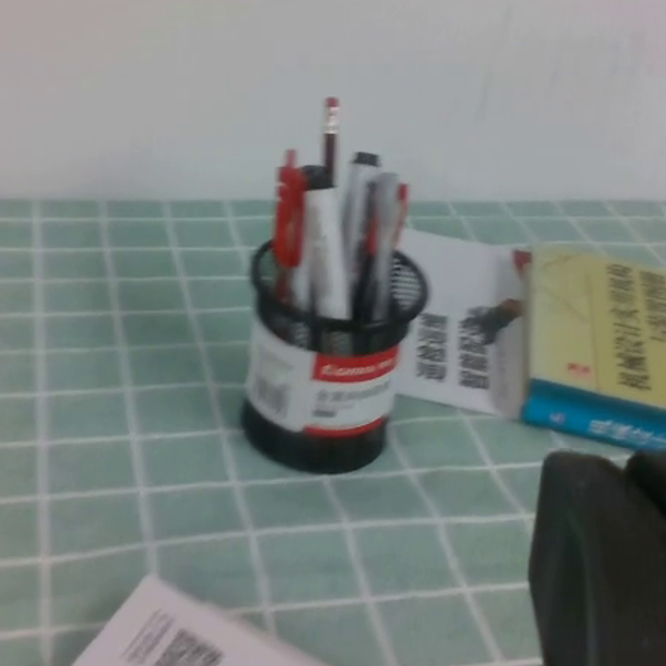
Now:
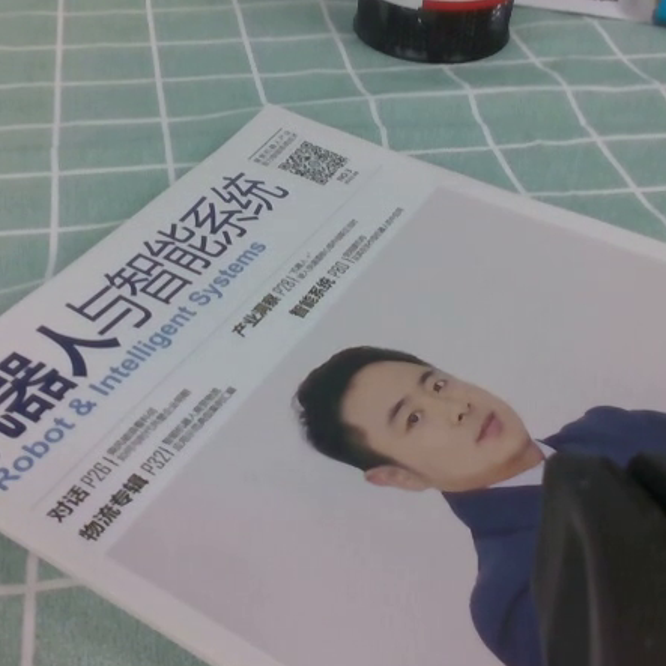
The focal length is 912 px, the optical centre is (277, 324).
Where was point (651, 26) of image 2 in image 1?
[518, 424]
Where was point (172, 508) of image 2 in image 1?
out of view
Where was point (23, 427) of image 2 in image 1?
out of view
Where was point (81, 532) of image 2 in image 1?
out of view
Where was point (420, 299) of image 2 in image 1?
out of view
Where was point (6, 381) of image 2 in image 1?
out of view
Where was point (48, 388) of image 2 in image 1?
out of view
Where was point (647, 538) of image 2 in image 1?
on the gripper
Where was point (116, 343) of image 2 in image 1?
out of view
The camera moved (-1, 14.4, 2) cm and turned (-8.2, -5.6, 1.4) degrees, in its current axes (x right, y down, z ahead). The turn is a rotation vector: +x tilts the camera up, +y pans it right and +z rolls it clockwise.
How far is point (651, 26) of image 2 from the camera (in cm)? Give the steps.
In image 1: (518, 424)
Lens distortion: small
Without the rotation = (518, 424) rotated by (8.2, 5.6, -1.4) degrees = (616, 287)
Shift in y = 287 − 26 = 261 px
Pixels from centre = 287 − 324 = -37 px
Depth = (focal length × move down − pixels from centre × move ahead) ÷ shift = (912 × 14.4 − (-37) × 2) ÷ 261 = (13132.8 − (-74)) ÷ 261 = 13206.8 ÷ 261 = 50.6 cm
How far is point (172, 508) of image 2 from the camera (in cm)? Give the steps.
In image 1: out of view, so can't triangulate
Estimated depth ≈ 24.3 cm
